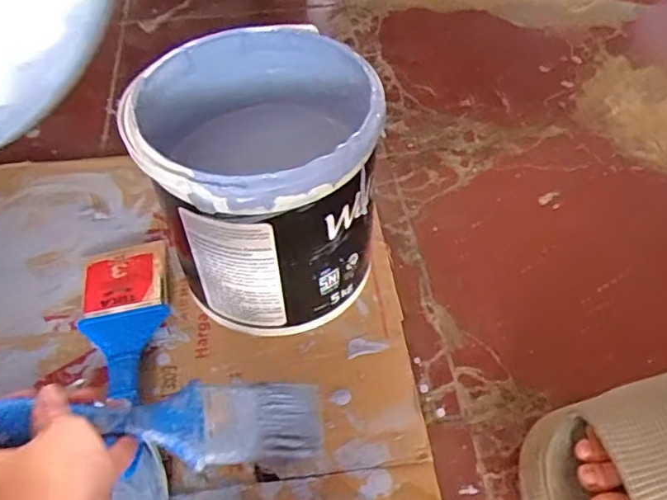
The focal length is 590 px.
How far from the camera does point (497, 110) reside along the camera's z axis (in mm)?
712

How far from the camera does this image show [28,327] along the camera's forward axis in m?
0.511

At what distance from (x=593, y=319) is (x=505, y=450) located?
15.1 cm

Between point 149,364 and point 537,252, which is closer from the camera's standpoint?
point 149,364

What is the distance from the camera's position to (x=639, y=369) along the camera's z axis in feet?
1.605

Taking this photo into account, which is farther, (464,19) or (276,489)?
(464,19)

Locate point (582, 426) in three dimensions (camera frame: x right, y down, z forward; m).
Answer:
(0.180, 0.128, 0.426)

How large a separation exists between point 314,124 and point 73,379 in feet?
0.963

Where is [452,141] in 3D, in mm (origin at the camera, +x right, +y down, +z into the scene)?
(137, -124, 677)

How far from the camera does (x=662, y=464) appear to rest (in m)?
0.383

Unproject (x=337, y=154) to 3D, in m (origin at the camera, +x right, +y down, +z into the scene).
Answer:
(0.002, -0.061, 0.379)

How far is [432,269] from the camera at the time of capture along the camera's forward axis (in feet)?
1.835

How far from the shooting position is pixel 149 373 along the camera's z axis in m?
0.488

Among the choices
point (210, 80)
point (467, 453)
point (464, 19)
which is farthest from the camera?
point (464, 19)

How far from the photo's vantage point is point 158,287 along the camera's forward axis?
51.7cm

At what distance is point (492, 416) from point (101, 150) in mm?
497

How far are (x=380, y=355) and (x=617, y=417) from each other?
18.3cm

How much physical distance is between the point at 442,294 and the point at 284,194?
0.743 ft

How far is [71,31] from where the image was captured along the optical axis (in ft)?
0.908

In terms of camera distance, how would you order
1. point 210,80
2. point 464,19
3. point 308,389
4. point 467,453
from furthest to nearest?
1. point 464,19
2. point 210,80
3. point 467,453
4. point 308,389

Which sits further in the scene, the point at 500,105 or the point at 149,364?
the point at 500,105

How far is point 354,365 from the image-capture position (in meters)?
0.488

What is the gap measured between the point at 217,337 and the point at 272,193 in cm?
18.8
